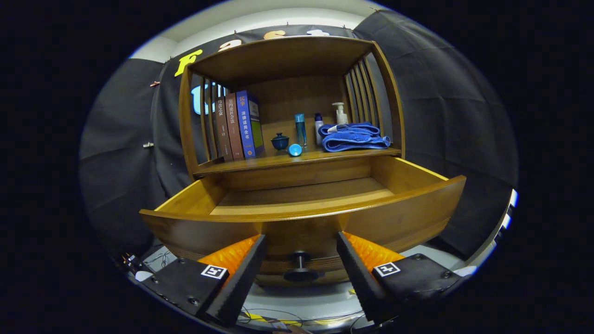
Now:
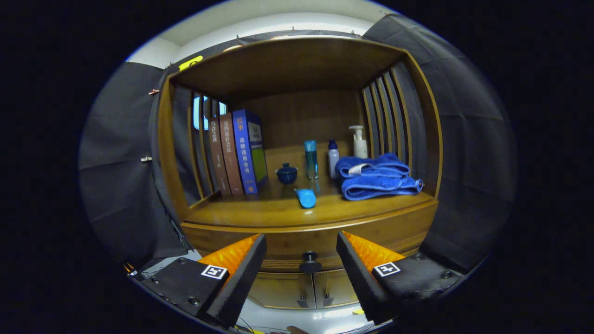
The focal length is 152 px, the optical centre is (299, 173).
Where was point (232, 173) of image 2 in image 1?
[234, 140]
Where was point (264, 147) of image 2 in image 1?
[261, 122]
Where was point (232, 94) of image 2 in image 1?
[234, 80]
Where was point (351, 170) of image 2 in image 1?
[329, 129]
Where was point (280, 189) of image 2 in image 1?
[274, 153]
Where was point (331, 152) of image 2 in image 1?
[317, 123]
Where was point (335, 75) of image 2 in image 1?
[319, 63]
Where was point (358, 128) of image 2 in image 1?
[340, 104]
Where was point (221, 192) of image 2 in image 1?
[224, 158]
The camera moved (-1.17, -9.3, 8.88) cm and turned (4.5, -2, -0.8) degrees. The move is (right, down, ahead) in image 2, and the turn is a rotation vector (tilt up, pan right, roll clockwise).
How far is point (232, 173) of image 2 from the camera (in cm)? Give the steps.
Same point in image 1: (234, 140)
Lens distortion: too large to triangulate
Estimated depth ≈ 40.3 cm
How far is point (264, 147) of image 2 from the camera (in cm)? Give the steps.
Same point in image 1: (261, 122)
Lens distortion: too large to triangulate
Estimated depth ≈ 55.8 cm
